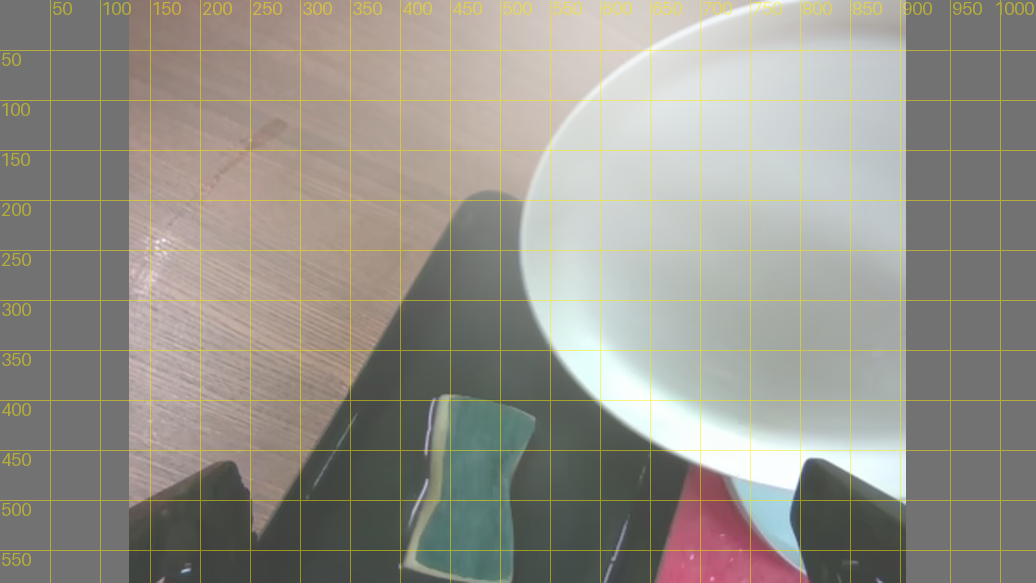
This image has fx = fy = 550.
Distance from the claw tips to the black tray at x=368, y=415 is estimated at 225 millimetres.
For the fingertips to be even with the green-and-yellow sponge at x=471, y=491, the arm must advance 142 millimetres.
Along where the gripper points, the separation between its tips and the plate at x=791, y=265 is 106 millimetres.
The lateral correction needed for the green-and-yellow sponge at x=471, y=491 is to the left.
